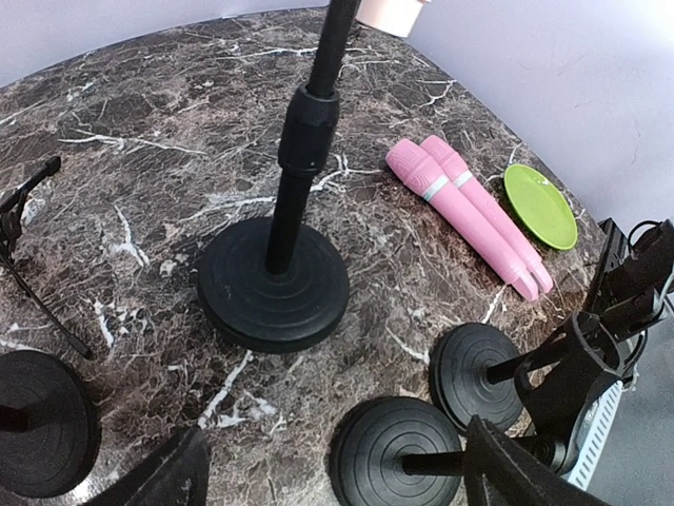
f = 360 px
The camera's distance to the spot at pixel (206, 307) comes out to 8.6 inches.
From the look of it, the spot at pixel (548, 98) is 21.9 inches from the camera.
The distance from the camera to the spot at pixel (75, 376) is 8.1 inches.
